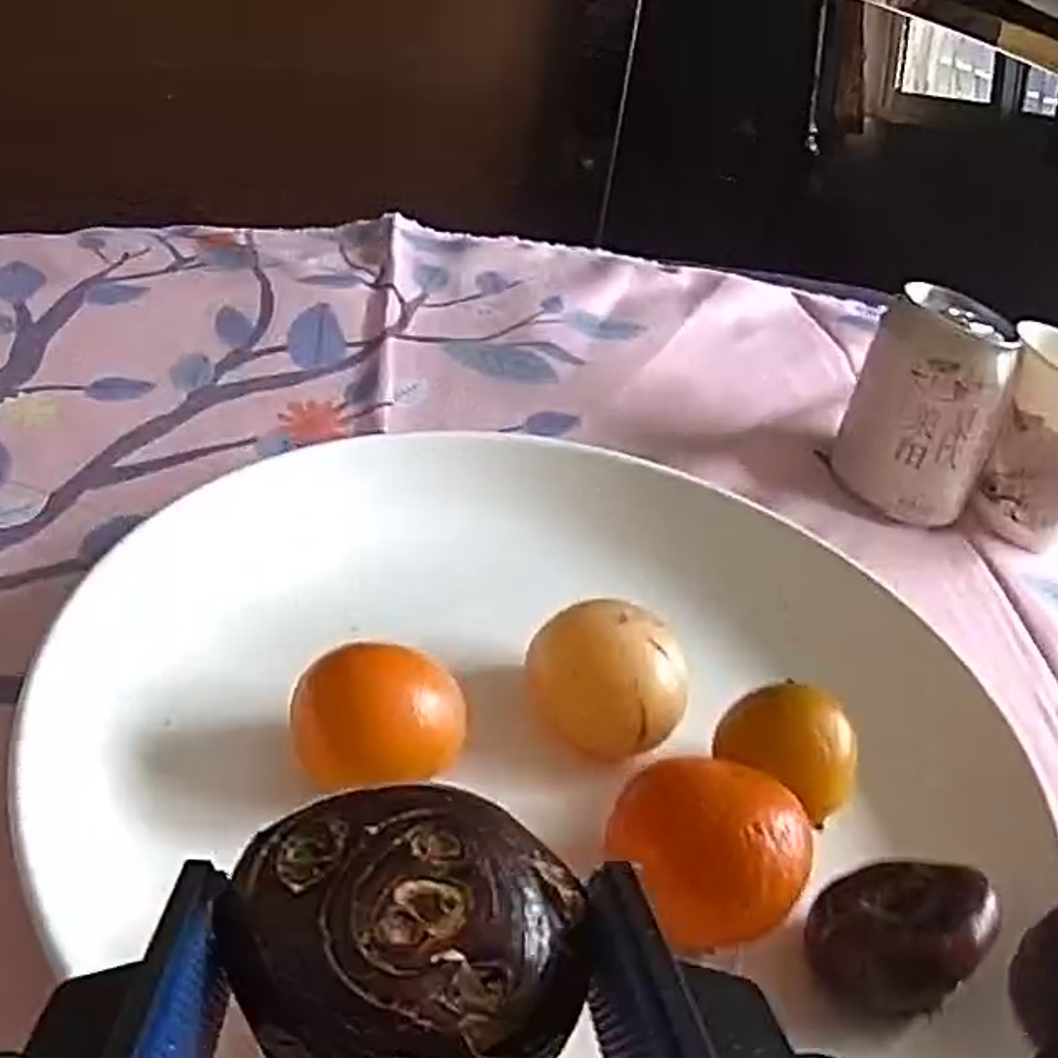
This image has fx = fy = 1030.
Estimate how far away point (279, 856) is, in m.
0.115
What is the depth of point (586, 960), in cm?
11.2
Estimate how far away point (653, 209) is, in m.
1.016
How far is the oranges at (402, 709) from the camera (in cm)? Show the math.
Actual size ≈ 4.1 cm
Edges: (287, 723), (466, 702)
Size in the image = sqrt((466 - 287)^2 + (723 - 702)^2) = 180 px
Distance = focal length * actual size / size in the image = 1030 * 4.1 / 180 = 23.5 cm
